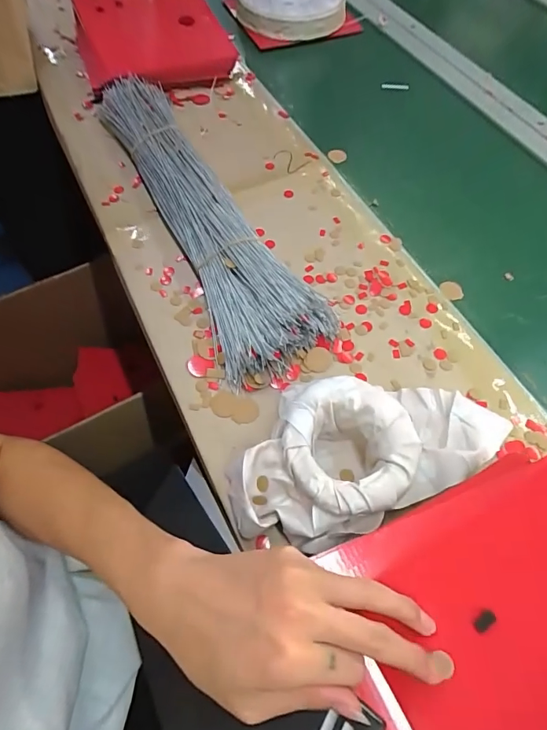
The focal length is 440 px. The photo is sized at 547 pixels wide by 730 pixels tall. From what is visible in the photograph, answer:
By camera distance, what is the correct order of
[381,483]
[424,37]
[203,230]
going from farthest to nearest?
[424,37], [203,230], [381,483]

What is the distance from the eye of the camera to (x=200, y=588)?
9.77 inches

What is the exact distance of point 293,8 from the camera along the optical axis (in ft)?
2.69

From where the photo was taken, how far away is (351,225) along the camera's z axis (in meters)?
0.59

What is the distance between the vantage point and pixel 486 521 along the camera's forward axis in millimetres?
261

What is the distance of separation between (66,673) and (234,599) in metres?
0.18

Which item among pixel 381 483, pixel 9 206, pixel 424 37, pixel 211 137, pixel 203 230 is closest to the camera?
pixel 381 483

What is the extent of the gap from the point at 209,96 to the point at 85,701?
831 millimetres

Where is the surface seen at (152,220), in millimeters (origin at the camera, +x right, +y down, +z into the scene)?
(-161, -193, 586)

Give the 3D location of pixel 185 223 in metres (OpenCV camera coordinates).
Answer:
(-0.108, -0.173, 0.539)

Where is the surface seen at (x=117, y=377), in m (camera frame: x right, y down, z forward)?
(-0.368, 0.031, 1.033)

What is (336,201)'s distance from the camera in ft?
2.00

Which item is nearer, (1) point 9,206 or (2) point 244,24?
(2) point 244,24

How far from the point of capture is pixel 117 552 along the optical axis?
0.28 meters

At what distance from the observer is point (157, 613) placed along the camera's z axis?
0.25 meters

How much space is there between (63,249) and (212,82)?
544 millimetres

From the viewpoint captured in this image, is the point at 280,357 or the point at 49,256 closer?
the point at 280,357

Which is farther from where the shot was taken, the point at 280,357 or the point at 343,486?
the point at 280,357

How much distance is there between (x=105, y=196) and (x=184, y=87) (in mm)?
278

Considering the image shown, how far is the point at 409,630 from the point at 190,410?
278 millimetres

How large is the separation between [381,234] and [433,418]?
25.9cm

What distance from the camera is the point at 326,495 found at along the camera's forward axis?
1.161 ft

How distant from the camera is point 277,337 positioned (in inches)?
17.90
